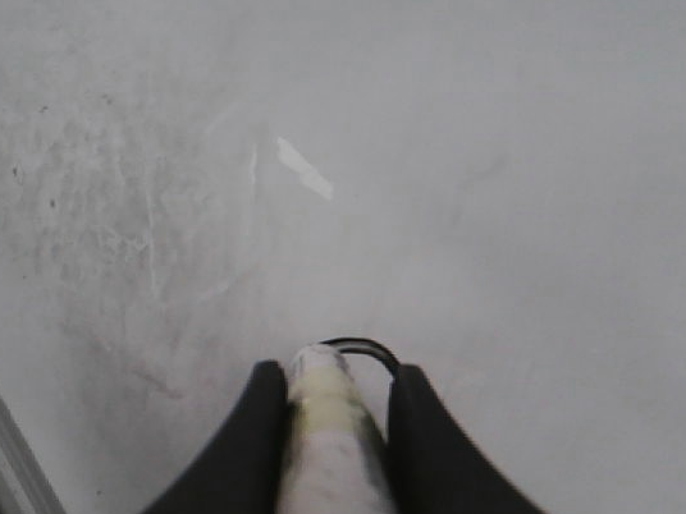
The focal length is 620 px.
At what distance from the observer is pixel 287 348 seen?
186 mm

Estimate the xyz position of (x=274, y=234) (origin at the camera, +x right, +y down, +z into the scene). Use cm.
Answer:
(-2.1, -0.7, 19.3)

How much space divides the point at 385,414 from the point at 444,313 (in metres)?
0.08

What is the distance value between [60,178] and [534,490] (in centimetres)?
19.0

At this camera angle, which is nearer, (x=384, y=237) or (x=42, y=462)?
(x=384, y=237)

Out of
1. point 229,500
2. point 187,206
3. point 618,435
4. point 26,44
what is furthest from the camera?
point 26,44

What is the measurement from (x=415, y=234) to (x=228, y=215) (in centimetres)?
6.3

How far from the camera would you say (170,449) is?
198mm

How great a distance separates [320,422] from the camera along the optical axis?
0.09 m

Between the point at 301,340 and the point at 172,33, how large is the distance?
0.389ft

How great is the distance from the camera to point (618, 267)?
153mm

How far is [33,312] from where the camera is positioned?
22.8cm

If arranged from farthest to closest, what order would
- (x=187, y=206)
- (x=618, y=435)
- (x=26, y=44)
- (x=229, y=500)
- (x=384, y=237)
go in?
(x=26, y=44)
(x=187, y=206)
(x=384, y=237)
(x=618, y=435)
(x=229, y=500)

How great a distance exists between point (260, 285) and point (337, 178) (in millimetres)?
41

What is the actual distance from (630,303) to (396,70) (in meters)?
0.09

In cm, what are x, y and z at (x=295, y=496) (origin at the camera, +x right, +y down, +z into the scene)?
(-0.6, 2.9, 7.6)

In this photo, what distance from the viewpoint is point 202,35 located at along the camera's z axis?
213mm

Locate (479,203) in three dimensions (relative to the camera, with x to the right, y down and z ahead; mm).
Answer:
(37, -14, 168)

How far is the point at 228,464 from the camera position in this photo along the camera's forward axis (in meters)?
0.08

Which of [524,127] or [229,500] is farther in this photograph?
[524,127]

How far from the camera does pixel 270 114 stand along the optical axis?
0.651ft

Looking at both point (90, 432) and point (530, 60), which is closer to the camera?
point (530, 60)

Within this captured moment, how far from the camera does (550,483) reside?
0.504 ft
